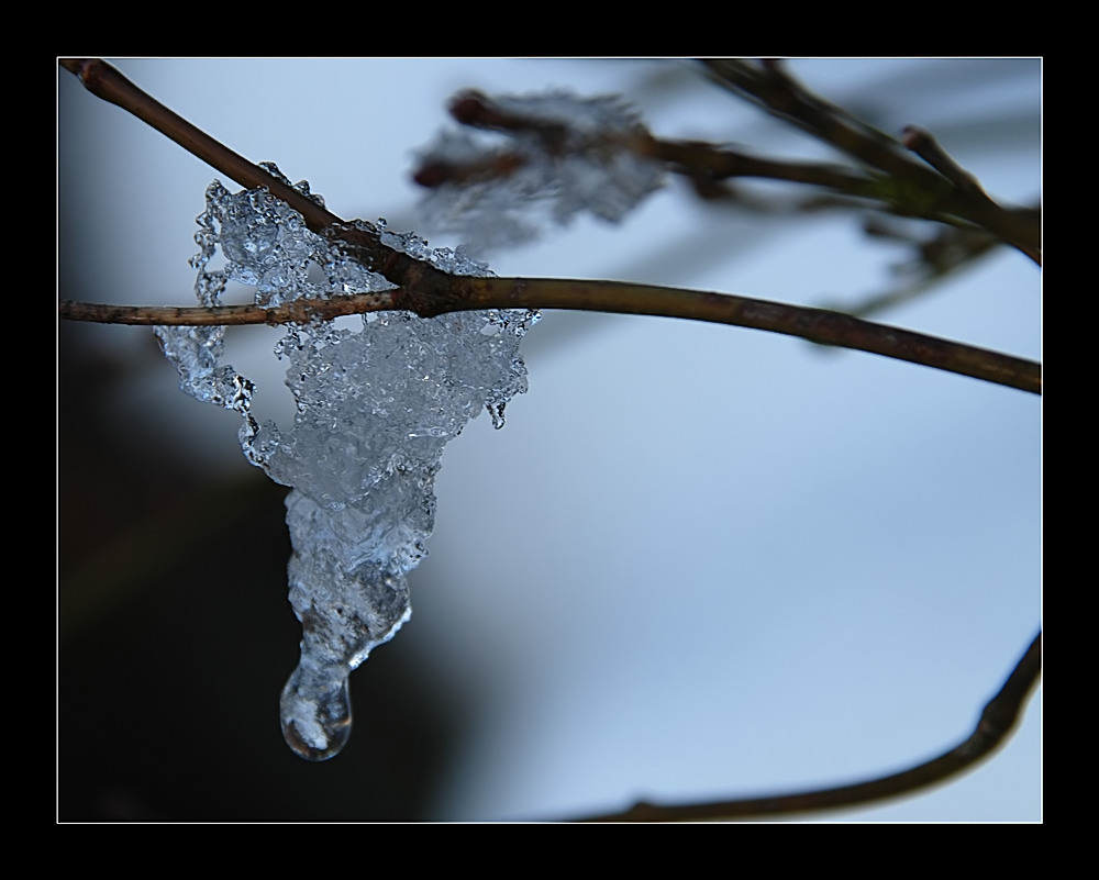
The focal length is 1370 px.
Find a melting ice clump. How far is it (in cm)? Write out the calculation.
Pixel: (345, 433)
Edge pixels: (306, 187), (345, 741)
Size in pixels = sqrt((345 - 306)**2 + (741 - 187)**2) = 555 px
True size ~ 4.1 cm
Depth = focal length * true size / size in pixels = 1370 * 4.1 / 555 = 10.1 cm
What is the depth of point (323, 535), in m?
0.106
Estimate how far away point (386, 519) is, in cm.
10.5
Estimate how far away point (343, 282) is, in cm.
9.5
